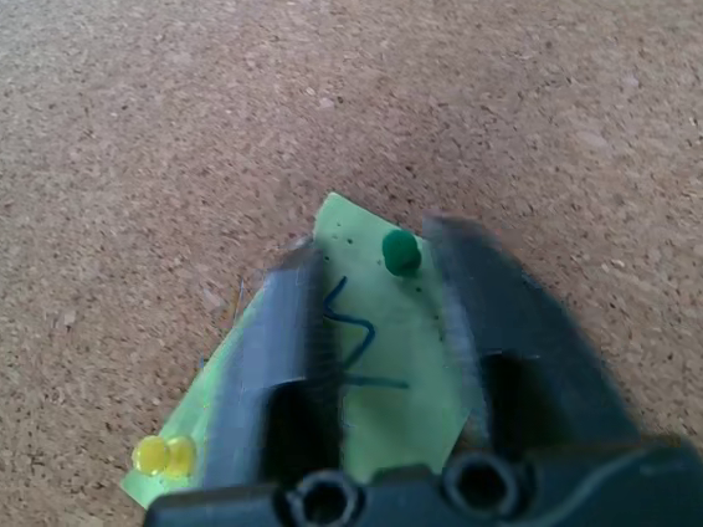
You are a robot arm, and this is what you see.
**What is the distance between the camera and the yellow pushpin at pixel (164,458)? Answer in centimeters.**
9.2 cm.

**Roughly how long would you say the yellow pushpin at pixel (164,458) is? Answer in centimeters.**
1.2 cm.

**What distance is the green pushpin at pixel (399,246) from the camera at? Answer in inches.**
4.1 in.

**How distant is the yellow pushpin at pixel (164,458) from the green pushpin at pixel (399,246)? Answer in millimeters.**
62 mm.

